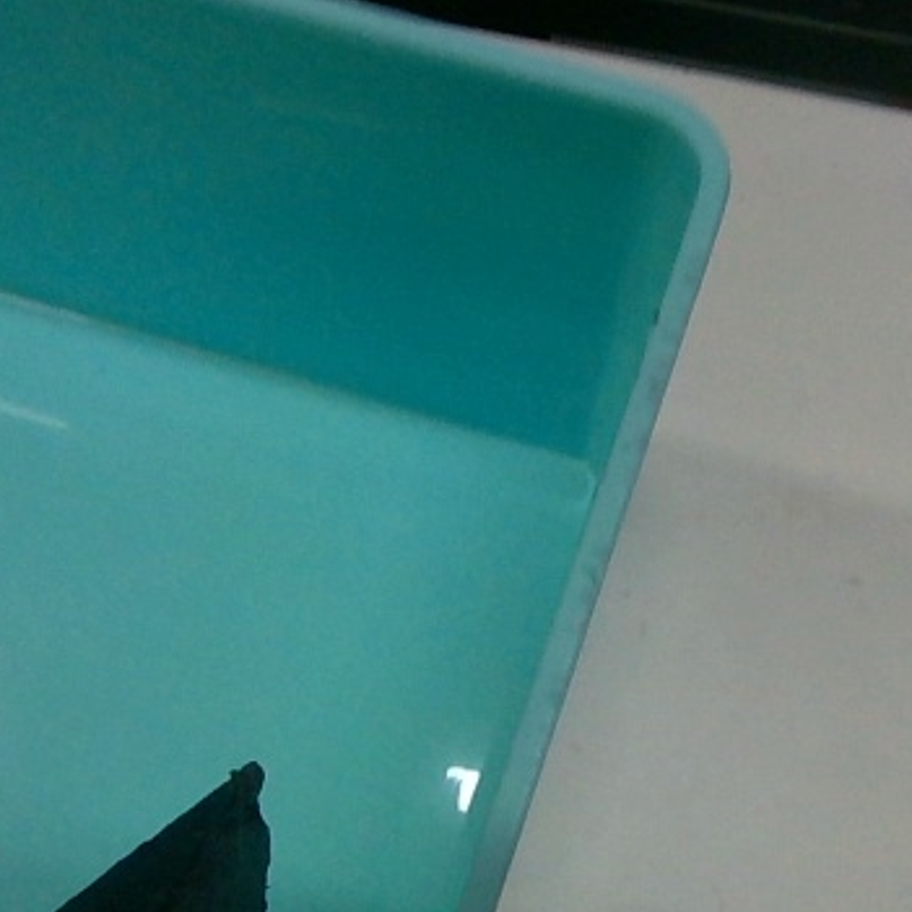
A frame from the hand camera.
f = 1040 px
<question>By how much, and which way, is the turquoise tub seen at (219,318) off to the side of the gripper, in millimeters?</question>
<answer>91 millimeters left</answer>
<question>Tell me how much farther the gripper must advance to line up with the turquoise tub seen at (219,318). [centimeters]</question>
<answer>13.6 centimeters</answer>
